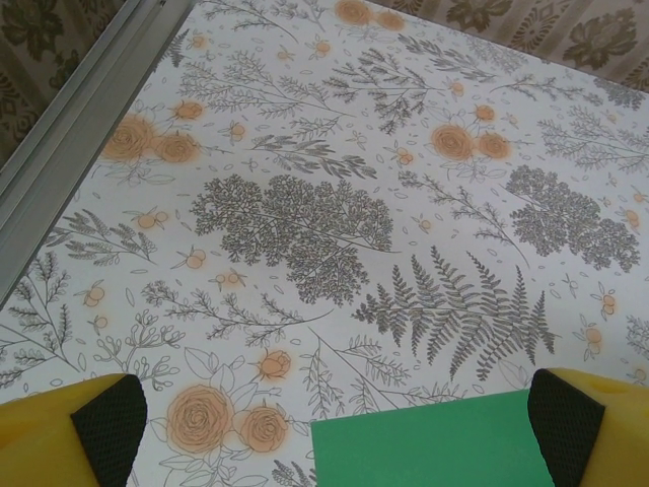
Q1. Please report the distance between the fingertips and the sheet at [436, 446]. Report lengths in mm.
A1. 205 mm

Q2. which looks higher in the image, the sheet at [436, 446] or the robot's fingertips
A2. the robot's fingertips

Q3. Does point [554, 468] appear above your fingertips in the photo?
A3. no

